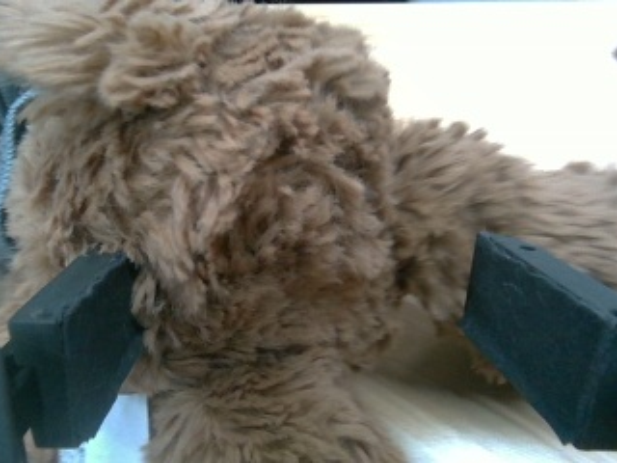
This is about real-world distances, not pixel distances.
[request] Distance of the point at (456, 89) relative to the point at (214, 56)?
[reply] 27.4 centimeters
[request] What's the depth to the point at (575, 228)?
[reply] 12.2 centimeters
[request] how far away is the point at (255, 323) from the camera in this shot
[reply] 9.7 centimeters
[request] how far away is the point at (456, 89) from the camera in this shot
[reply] 31.6 centimeters
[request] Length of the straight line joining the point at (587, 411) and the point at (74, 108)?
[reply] 10.8 centimeters
